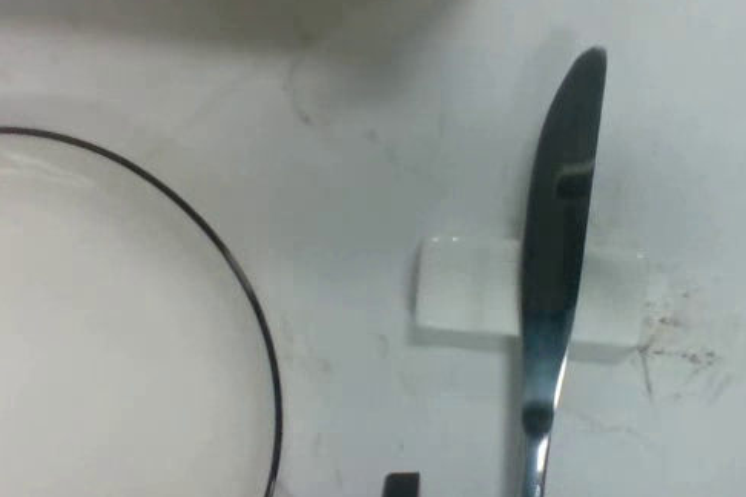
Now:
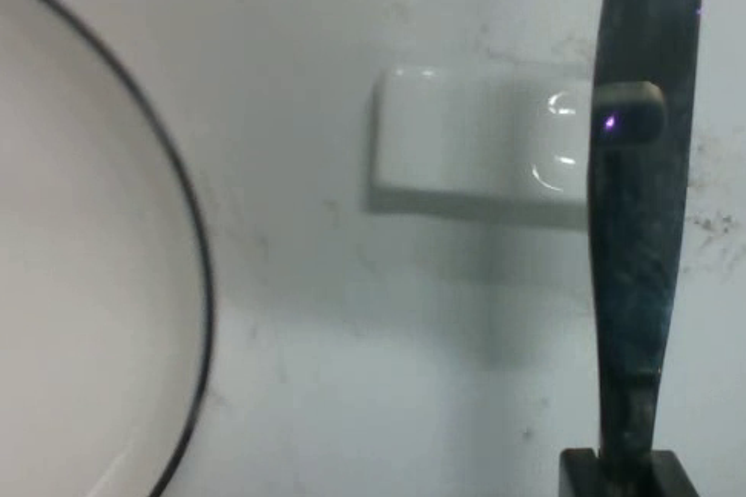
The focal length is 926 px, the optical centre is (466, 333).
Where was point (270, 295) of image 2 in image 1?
[332, 411]
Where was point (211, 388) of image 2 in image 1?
[280, 481]
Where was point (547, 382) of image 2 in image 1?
[558, 488]
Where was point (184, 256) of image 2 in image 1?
[266, 380]
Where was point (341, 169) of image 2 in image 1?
[390, 311]
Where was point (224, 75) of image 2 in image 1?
[301, 239]
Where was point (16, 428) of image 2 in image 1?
out of view
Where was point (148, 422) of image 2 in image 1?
out of view
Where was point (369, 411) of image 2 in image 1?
out of view
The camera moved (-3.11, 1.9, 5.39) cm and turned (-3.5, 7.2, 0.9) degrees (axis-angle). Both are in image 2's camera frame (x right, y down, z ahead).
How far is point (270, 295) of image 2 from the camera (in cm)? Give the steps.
Match in image 1: (332, 411)
Lens distortion: small
Corrected for the turn = (332, 411) rotated by (3.5, -7.2, -0.9) degrees = (212, 359)
Shift in y = 359 − 295 = 64 px
Pixels from centre = 359 − 333 = 26 px
Depth = (focal length × move down − pixels from centre × move ahead) ÷ shift = (926 × 1.9 − 26 × 5.39) ÷ 64 = (1759.4 − 140.14) ÷ 64 = 1619.26 ÷ 64 = 25.3 cm
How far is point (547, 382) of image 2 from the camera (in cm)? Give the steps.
Match in image 1: (558, 488)
Lens distortion: small
Corrected for the turn = (558, 488) rotated by (3.5, -7.2, -0.9) degrees = (443, 429)
Shift in x = 443 − 547 = -104 px
Pixels from centre = 443 − 466 = -23 px
Depth = (focal length × move right − pixels from centre × move ahead) ÷ shift = (926 × (-3.11) − (-23) × 5.39) ÷ (-104) = (-2879.86 − (-123.97)) ÷ (-104) = -2755.89 ÷ (-104) = 26.5 cm
